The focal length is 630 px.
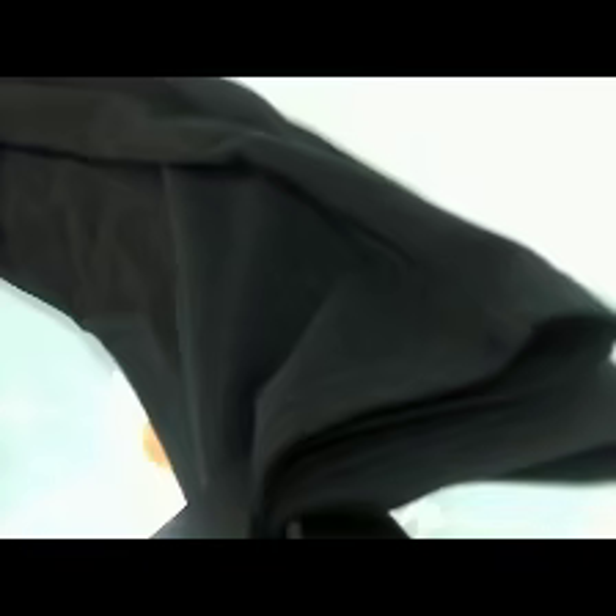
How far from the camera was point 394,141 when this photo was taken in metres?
0.327

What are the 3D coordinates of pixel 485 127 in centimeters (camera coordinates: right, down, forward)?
(10.6, -10.4, 30.6)

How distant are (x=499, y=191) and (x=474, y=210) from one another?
0.014 meters

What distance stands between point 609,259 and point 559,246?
0.073 feet

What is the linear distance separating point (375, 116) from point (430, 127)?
0.030 meters

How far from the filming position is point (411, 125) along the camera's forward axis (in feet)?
1.056

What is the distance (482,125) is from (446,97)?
0.023m

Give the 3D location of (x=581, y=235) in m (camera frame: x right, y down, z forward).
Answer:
(0.148, -0.051, 0.298)

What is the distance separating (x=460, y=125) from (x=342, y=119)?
62mm

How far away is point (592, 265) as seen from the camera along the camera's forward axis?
29.9 centimetres

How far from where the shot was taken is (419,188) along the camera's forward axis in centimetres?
32.6

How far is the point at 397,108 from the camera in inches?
12.72

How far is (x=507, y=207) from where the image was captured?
309mm

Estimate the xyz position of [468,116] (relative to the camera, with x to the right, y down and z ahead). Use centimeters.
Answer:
(9.8, -11.0, 30.9)

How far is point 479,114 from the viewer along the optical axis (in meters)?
0.306

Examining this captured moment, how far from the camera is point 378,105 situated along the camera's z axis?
0.327 meters

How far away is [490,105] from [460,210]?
50 millimetres

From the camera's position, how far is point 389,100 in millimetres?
324
